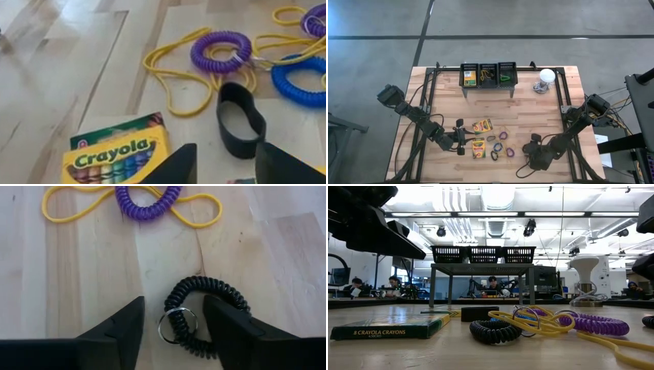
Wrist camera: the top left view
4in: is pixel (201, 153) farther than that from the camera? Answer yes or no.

yes

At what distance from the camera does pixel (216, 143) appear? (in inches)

8.9in

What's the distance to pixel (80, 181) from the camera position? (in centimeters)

21.6cm

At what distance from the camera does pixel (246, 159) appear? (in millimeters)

211mm

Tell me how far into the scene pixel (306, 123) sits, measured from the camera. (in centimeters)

22.0cm

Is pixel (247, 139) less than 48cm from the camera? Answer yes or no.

yes

